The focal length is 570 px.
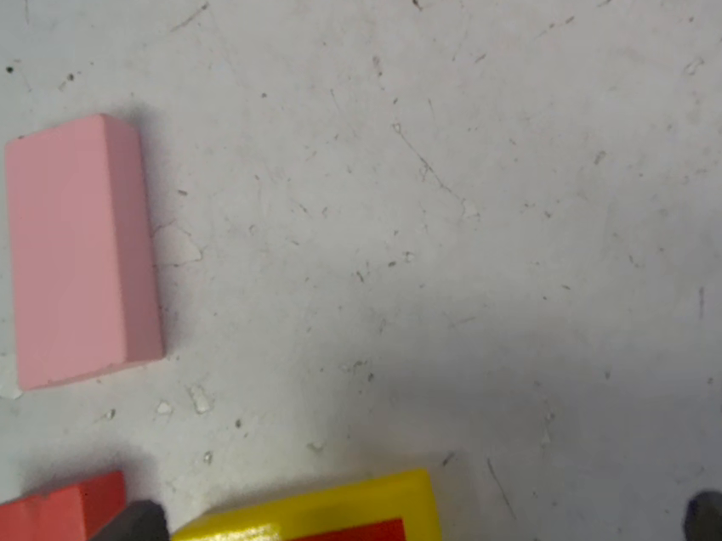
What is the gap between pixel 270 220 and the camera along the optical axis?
153mm

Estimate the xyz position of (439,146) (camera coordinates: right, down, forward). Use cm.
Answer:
(2.0, -3.0, 14.3)

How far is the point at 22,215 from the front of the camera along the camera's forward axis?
0.503ft

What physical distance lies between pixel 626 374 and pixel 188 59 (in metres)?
0.14

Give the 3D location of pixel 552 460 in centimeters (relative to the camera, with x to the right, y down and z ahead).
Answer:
(4.4, 3.9, 13.1)

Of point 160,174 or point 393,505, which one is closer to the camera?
point 393,505

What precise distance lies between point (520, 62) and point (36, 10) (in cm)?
14.6

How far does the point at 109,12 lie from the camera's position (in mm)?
171

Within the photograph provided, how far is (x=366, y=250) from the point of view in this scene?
0.15m

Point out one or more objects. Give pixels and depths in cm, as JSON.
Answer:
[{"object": "pink slab", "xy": [81, 246], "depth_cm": 14.8}]

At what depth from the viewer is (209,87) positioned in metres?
0.16

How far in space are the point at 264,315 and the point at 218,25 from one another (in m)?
0.08

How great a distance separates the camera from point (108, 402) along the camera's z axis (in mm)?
159

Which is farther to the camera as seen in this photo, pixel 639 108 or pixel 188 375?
pixel 188 375

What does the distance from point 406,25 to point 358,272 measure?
63 millimetres

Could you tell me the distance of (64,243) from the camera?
0.489ft

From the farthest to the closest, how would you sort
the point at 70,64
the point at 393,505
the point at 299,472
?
the point at 70,64 > the point at 299,472 > the point at 393,505

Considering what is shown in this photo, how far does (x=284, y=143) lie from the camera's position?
15.4cm
